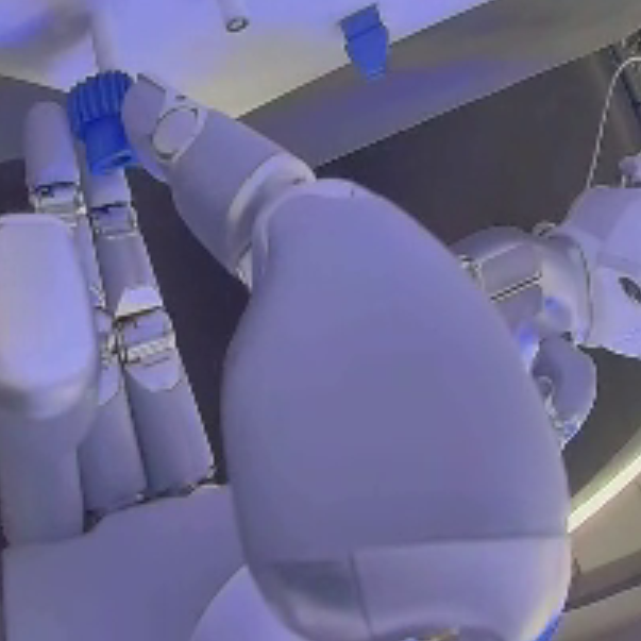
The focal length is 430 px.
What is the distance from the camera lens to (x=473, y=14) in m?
0.223

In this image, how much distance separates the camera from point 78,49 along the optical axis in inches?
4.42

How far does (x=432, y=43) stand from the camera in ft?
0.833

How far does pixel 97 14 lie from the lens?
0.100 m

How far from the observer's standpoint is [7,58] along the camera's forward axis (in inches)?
3.85

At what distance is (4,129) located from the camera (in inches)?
5.49

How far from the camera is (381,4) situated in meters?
0.174

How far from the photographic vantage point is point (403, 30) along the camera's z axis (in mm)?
213

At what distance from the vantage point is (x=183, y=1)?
11.4cm
